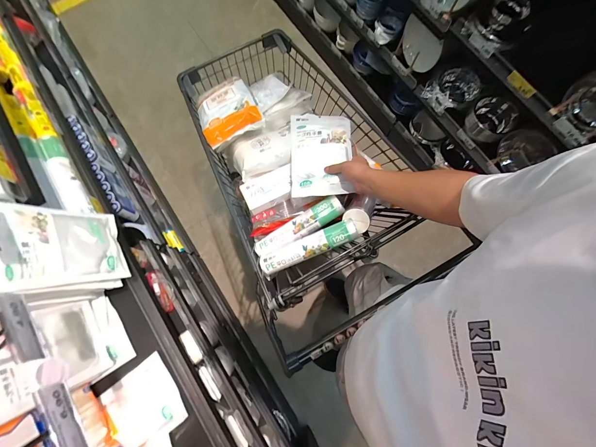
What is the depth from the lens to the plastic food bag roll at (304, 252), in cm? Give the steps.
Opposite edges: (260, 266), (358, 222)
True size across the view ≈ 26.8 cm
Apparent size = √((358 − 260)² + (266 − 222)²) = 107 px
Focal length ≈ 270 px
Distance = focal length × true size / apparent size = 270 × 26.8 / 107 = 67.6 cm
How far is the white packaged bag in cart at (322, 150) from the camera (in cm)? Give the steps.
Opposite edges: (322, 116), (322, 196)
True size across the view ≈ 21.4 cm
Apparent size = 196 − 116 = 80 px
Distance = focal length × true size / apparent size = 270 × 21.4 / 80 = 72.2 cm
